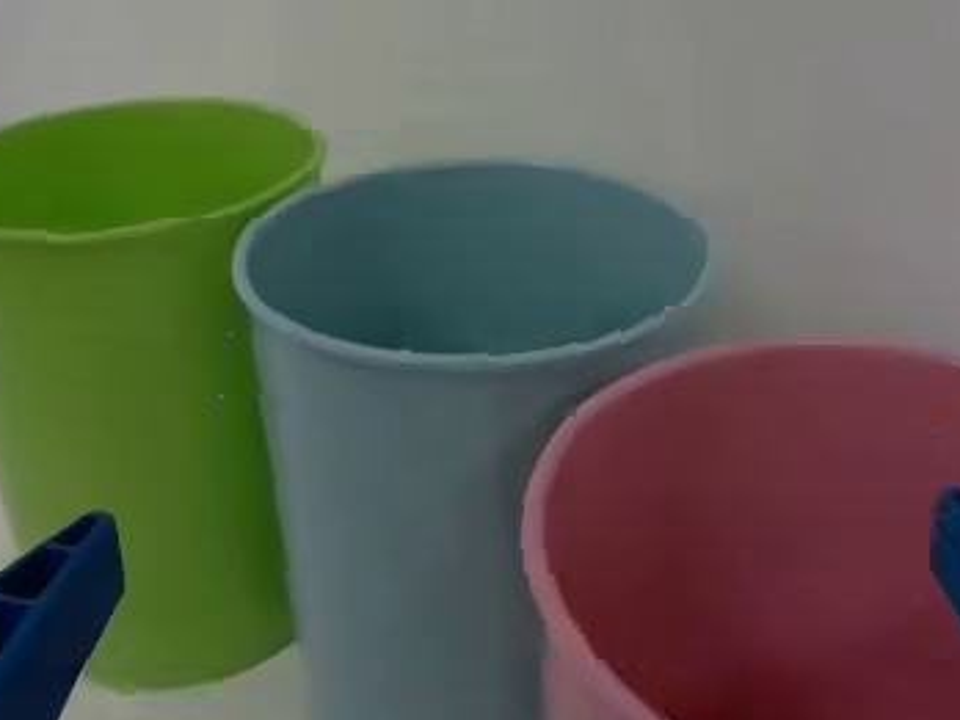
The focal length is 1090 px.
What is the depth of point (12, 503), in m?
0.460
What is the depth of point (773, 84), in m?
0.401
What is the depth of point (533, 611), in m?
0.347
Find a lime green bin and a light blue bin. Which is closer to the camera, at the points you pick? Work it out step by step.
Lime green bin: at (97, 313), depth ≈ 39.7 cm
Light blue bin: at (409, 368), depth ≈ 30.6 cm
Depths: 30.6 < 39.7
Closer to the camera: light blue bin
